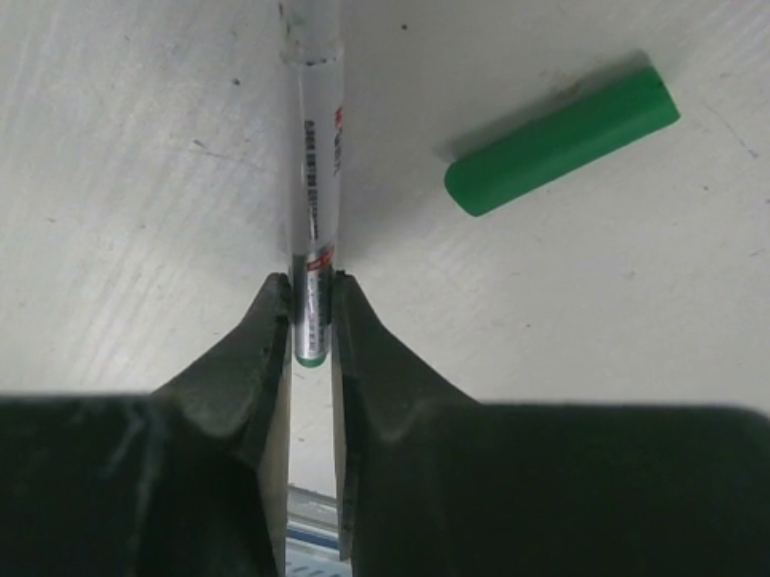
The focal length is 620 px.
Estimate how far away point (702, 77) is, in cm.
11.1
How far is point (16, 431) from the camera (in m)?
0.033
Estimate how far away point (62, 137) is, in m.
0.132
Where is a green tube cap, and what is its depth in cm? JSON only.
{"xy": [633, 107], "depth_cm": 10.8}
